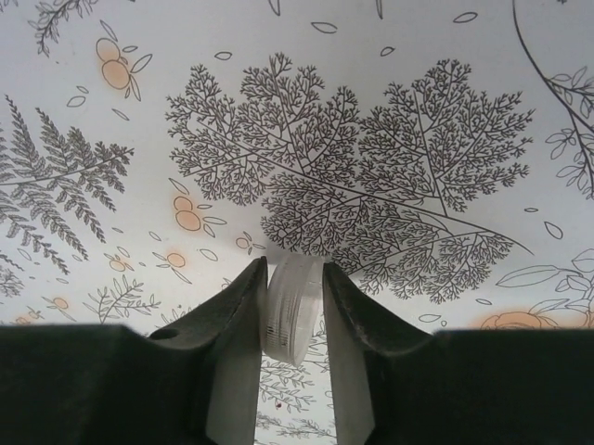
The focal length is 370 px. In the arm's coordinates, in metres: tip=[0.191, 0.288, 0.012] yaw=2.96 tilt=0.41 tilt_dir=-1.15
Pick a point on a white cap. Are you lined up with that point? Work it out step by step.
White cap: at (290, 320)
Going straight down, the gripper lands at: (294, 267)
Gap right in the image ≈ 0.003 m
Gap up in the image ≈ -0.008 m
Image right, in the arm's axes = (cos(yaw), sin(yaw)) = (cos(2.96), sin(2.96)) = (-0.984, 0.181)
Image up, in the arm's axes = (-sin(yaw), cos(yaw)) = (-0.181, -0.984)
Move = gap right · image right + gap up · image up = 0.003 · (-0.984, 0.181) + (-0.008) · (-0.181, -0.984) = (-0.002, 0.008) m
New position = tip + move = (0.191, 0.288) + (-0.002, 0.008) = (0.189, 0.296) m
Length of the move = √((-0.002)² + 0.008²) = 0.008 m
Lined up (within 0.02 m)? 0.008 < 0.02, so yes
